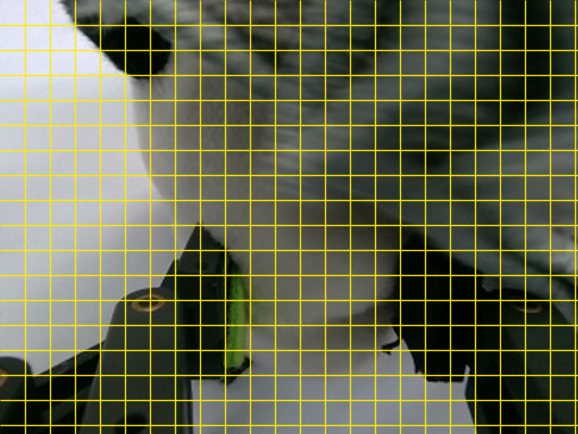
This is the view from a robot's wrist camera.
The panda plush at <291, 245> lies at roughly 7.9 centimetres from the camera.
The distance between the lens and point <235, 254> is 8.5 centimetres.
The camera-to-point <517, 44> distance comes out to 5.3 centimetres.
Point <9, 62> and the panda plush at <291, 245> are 18.5 centimetres apart.
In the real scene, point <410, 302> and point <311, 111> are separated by 4.6 centimetres, point to point.
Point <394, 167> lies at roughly 6.4 centimetres from the camera.
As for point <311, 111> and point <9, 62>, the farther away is point <9, 62>.
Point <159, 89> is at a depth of 7.5 centimetres.
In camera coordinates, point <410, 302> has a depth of 8.4 centimetres.
